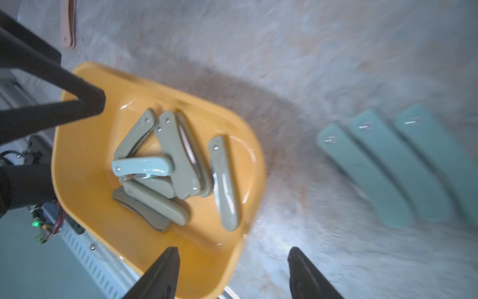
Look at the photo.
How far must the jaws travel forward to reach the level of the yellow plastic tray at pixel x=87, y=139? 0.147 m.
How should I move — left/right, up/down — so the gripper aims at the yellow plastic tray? 0.197 m to the left / 0.007 m up.
